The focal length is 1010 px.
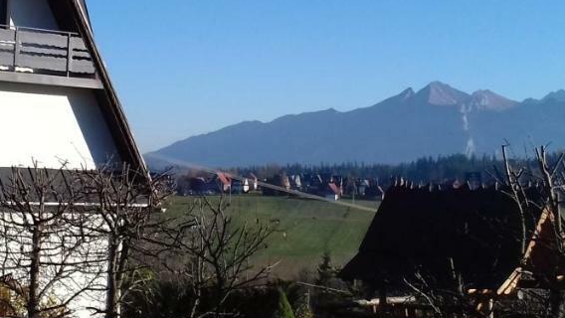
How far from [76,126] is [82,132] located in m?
0.21

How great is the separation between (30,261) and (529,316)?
9.84 metres

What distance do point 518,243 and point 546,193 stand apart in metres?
1.11

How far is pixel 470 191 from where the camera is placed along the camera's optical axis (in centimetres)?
2844

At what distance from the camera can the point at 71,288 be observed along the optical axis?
20517 millimetres

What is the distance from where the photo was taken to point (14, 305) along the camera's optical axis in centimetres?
1800

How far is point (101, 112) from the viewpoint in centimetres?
2424

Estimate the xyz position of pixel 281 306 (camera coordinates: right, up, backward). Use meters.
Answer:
(-0.04, -2.62, -18.26)

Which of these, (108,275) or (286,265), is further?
(286,265)

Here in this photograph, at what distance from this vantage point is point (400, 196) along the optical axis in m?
30.2

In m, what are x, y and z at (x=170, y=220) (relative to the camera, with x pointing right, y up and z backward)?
(-1.98, -1.07, -17.76)

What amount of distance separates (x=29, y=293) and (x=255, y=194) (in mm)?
25095

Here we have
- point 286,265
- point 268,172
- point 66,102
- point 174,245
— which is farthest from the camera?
point 268,172

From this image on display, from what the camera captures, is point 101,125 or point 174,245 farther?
point 101,125

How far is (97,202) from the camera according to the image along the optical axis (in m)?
17.1

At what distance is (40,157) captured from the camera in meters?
23.1

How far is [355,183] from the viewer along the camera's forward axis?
2041 inches

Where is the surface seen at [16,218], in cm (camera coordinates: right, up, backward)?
(-582, -130, -2181)

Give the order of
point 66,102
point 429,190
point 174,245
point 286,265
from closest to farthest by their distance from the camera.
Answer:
point 174,245 < point 66,102 < point 429,190 < point 286,265

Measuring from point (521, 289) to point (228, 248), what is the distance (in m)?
4.95

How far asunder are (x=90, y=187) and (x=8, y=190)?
13.4 ft

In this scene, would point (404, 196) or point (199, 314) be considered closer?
point (199, 314)

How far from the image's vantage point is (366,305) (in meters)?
14.9
